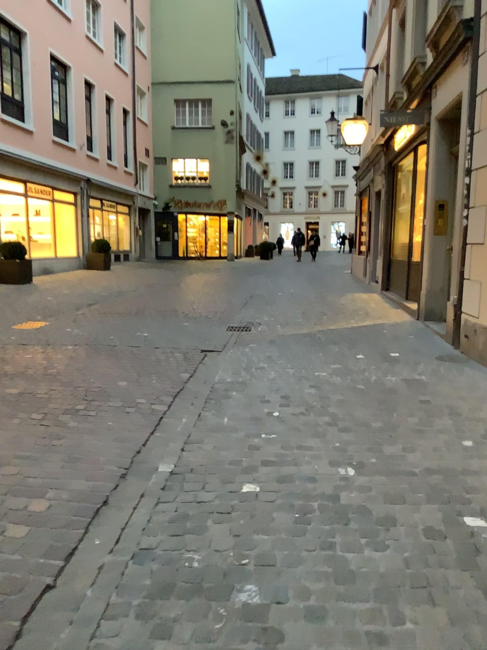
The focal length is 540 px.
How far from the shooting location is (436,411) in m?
3.75

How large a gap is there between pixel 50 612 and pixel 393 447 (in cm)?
206

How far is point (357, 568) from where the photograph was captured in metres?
2.03

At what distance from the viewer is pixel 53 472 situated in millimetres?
2795

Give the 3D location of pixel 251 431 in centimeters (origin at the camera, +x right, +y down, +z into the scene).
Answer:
(6, 73, 345)

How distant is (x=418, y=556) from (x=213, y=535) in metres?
0.83

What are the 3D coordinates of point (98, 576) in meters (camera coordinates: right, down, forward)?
(-0.54, 0.97, 2.01)

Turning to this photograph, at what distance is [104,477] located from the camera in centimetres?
278

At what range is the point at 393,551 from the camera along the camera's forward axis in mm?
2137

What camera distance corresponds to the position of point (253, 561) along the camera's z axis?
2.08 m

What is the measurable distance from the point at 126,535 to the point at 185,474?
23.9 inches

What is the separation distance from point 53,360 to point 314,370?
2.37m

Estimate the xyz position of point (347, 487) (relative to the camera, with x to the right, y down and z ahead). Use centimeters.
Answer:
(53, 85, 268)

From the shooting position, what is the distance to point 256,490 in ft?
8.73

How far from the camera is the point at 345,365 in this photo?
4992mm

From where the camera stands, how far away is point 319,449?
10.3 feet

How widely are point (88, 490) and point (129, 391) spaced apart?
1.59m
